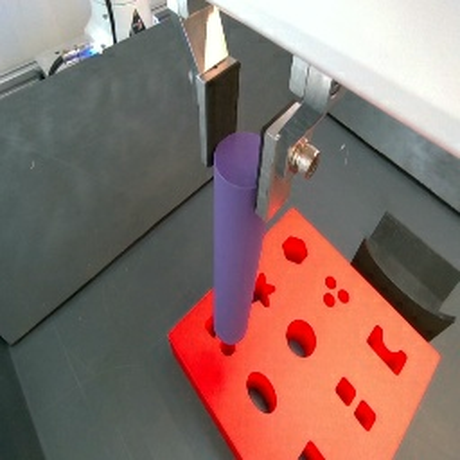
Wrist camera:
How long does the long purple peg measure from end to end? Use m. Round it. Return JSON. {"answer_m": 0.16}
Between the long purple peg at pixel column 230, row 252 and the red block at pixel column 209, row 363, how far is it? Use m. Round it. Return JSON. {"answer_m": 0.17}
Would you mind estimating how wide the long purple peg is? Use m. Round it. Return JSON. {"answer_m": 0.03}
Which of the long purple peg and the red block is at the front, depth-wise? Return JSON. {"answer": "long purple peg"}
